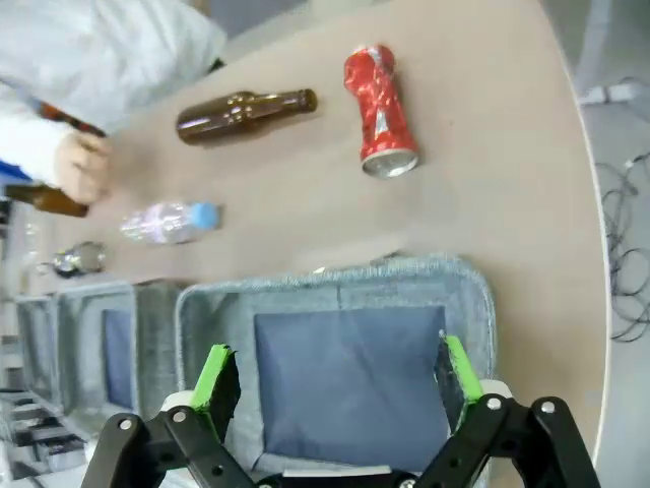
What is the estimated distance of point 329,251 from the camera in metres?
0.374

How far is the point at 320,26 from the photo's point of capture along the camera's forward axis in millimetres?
411

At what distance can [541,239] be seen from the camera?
0.915ft

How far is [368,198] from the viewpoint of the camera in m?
0.360

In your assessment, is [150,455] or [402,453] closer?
[150,455]

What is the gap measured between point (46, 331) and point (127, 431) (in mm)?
868

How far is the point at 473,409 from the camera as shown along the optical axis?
8.8 centimetres

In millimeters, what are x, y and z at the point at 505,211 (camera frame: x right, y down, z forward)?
(158, -34, 297)

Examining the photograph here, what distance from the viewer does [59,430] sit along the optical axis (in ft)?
5.841

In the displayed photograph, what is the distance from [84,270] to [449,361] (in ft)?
2.142

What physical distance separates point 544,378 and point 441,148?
9.04 inches

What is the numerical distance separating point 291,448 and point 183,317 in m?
0.183

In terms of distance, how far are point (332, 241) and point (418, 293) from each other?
0.349 feet

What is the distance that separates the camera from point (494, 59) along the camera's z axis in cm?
30.7

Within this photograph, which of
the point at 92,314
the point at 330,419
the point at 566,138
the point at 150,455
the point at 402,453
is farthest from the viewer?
the point at 92,314

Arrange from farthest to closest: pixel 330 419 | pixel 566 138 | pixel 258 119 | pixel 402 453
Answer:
1. pixel 258 119
2. pixel 330 419
3. pixel 402 453
4. pixel 566 138

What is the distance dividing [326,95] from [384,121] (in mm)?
119

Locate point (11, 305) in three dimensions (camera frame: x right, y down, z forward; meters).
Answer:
(-2.205, 0.382, 1.889)

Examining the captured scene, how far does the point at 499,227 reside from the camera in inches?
11.73

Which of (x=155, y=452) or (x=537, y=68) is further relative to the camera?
(x=537, y=68)

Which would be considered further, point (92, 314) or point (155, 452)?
point (92, 314)

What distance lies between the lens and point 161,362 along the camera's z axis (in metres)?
0.380

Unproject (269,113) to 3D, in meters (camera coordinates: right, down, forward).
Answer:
(-0.062, -0.153, 0.386)
